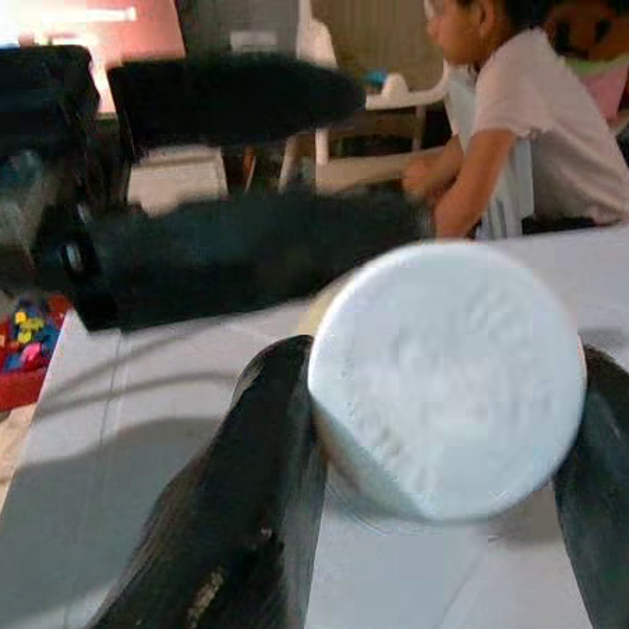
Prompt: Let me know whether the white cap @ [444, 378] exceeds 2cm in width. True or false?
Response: True

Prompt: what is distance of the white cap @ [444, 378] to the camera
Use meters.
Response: 0.078

